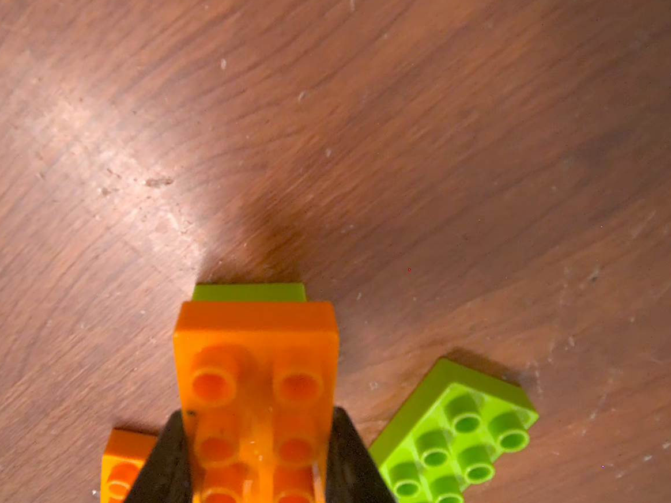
Let me know the depth of the short lime-green brick at x=248, y=290. No need to be exact. Answer: approx. 4 in
Depth-wise, the long orange brick at x=255, y=345 or the long lime-green brick at x=455, y=443: which comes first? Answer: the long orange brick
What distance separates pixel x=17, y=197 from the camera? No need to be exact. Answer: approx. 3 in
Please tell me the depth of pixel x=331, y=320 as seen from the camera. No need to be exact. Answer: approx. 3 in
Quick check: how far is the long lime-green brick at x=455, y=443 from the short lime-green brick at x=248, y=290? No need to be exact. Answer: approx. 3 in
Compute the depth of pixel x=373, y=388 in camera coordinates. No need to be exact. Answer: approx. 5 in
Tell me the distance from the viewpoint to pixel x=531, y=460. No need to be exact. Answer: approx. 6 in
Please tell me whether pixel x=38, y=15 or pixel x=166, y=345 is farther from the camera. Answer: pixel x=166, y=345
